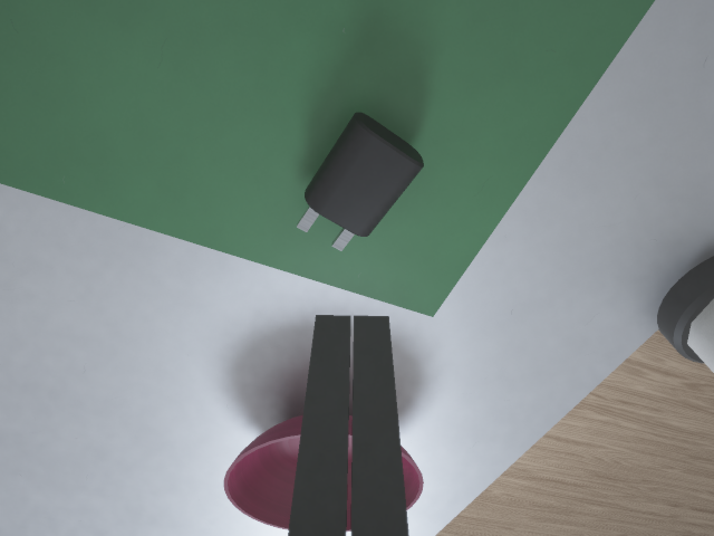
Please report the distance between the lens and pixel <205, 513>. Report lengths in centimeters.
43.2
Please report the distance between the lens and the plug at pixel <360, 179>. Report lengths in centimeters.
19.0
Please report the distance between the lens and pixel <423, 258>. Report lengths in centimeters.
24.8
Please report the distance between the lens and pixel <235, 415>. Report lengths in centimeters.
33.5
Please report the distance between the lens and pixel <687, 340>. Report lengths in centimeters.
26.6
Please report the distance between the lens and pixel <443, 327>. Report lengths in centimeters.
28.3
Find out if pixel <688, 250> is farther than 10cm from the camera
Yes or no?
yes
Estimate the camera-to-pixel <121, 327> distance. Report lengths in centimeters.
27.5
